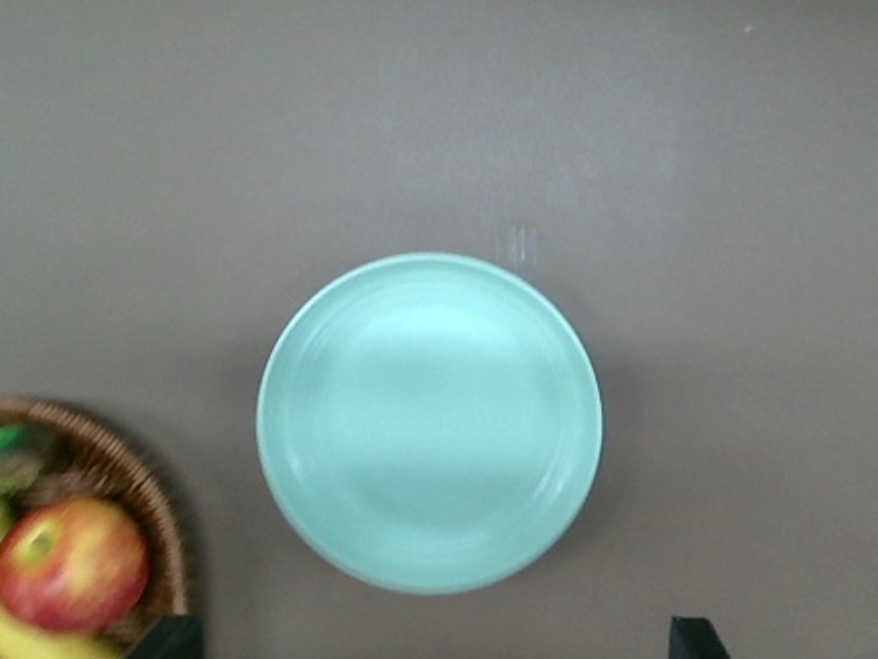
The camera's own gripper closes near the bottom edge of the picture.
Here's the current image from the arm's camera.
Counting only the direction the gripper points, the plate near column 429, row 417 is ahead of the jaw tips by 30.9 cm.
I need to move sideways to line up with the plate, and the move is 2.5 cm to the left.
